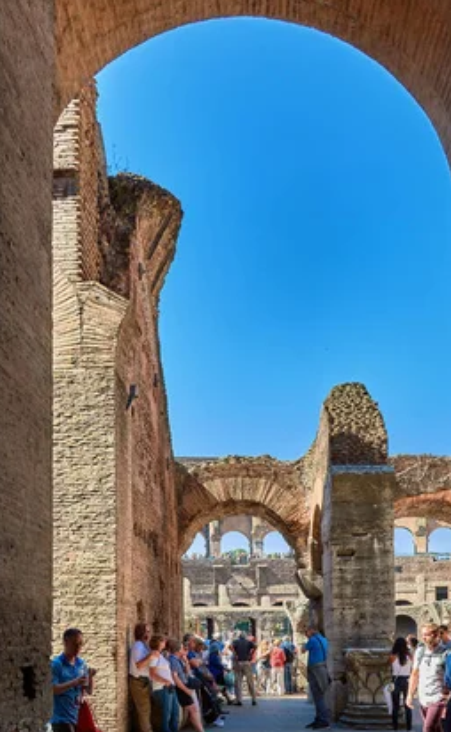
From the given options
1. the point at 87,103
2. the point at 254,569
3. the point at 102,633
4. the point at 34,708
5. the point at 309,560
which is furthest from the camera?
the point at 254,569

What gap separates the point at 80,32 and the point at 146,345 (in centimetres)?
888

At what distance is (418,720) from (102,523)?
7.43m

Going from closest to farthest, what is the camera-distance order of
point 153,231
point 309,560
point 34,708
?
point 34,708
point 153,231
point 309,560

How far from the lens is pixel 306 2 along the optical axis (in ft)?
28.9

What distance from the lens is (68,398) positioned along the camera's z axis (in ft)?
40.1

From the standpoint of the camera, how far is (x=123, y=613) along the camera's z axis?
1214cm

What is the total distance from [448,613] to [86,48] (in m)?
33.1

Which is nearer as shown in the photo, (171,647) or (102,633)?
(102,633)

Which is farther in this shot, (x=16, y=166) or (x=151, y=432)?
(x=151, y=432)

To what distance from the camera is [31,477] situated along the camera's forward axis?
6.12 m

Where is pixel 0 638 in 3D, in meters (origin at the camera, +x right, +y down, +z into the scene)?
(-1.11, 1.35, 5.35)

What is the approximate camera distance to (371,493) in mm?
16692

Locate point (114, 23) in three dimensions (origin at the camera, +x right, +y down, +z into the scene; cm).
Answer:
(-85, -262, 851)

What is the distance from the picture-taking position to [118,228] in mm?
14742

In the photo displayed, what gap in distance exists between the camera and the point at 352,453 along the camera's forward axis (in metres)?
17.2

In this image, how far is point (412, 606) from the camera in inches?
1674

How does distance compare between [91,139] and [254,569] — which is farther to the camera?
[254,569]

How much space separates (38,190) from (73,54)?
2.16m

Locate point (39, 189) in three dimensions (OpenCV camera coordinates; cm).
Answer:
(-112, -107, 665)

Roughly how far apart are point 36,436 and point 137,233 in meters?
9.56

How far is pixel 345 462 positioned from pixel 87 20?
33.7ft

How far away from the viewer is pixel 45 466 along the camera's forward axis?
21.4ft
